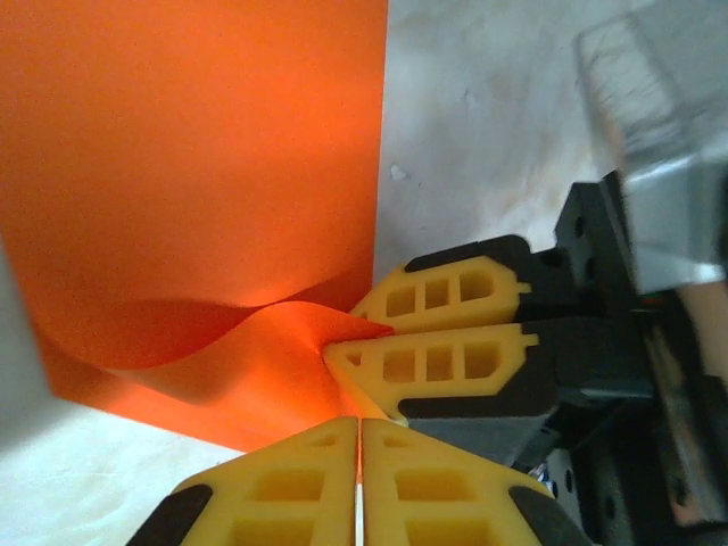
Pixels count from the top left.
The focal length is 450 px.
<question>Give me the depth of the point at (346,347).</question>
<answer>14cm</answer>
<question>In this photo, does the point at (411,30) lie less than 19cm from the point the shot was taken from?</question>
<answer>yes</answer>
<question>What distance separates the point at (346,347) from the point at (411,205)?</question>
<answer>6cm</answer>
